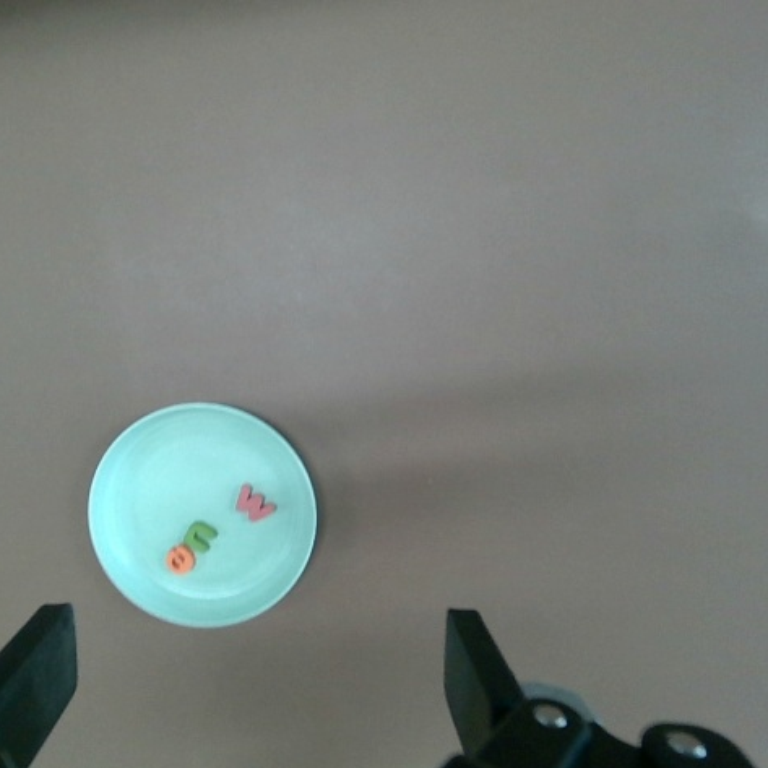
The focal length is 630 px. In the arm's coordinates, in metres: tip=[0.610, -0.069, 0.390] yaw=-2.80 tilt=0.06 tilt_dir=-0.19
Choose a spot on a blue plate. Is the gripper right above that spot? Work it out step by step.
Blue plate: at (200, 504)
Going straight down, the gripper lands at: (315, 422)
Offset right in the image ≈ -0.104 m
Offset up in the image ≈ -0.074 m
Image right, in the arm's axes = (cos(yaw), sin(yaw)) = (cos(-2.80), sin(-2.80)) = (-0.942, -0.335)
Image up, in the arm's axes = (-sin(yaw), cos(yaw)) = (0.335, -0.942)
Move = offset right × image right + offset up × image up = -0.104 × (-0.942, -0.335) + (-0.074) × (0.335, -0.942) = (0.073, 0.105) m
New position = tip + move = (0.610, -0.069) + (0.073, 0.105) = (0.683, 0.036) m
Length of the move = √(0.073² + 0.105²) = 0.128 m
Lined up (within 0.02 m)? 0.128 ≥ 0.02, so no
